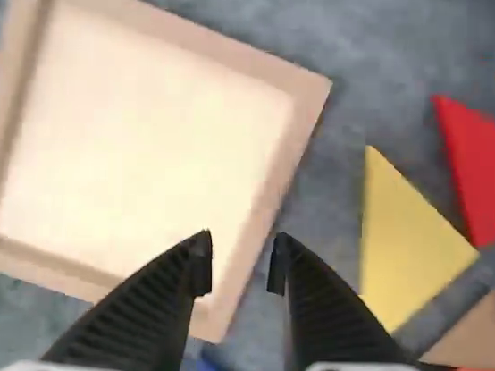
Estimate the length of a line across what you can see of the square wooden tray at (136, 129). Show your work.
True size ≈ 12.3 cm
Edges: (65, 292), (178, 17)
Size in pixels = √((178 - 65)² + (292 - 17)²) = 297 px
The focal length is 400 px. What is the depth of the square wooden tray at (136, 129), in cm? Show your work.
Depth = focal length · true size / size in pixels = 400 · 12.3 / 297 = 16.6 cm
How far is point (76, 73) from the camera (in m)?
0.166
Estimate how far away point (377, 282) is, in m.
0.181
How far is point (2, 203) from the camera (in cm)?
17.7
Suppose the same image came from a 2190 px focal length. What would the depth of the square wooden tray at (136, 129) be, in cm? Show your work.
Depth = focal length · true size / size in pixels = 2190 · 12.3 / 297 = 90.7 cm
